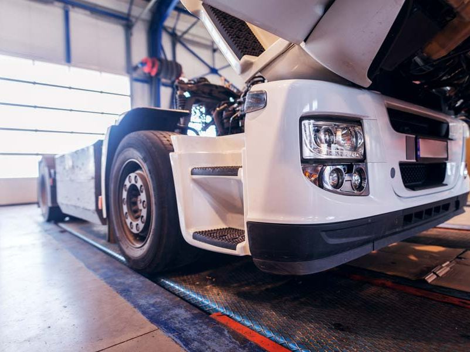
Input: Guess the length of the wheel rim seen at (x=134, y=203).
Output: Roughly 0.66 metres at its longest.
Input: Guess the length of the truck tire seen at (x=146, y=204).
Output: Roughly 0.99 metres at its longest.
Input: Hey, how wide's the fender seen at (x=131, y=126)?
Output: Best guess: 0.47 metres.
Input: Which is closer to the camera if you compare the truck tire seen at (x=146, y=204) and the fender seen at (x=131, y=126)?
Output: The truck tire.
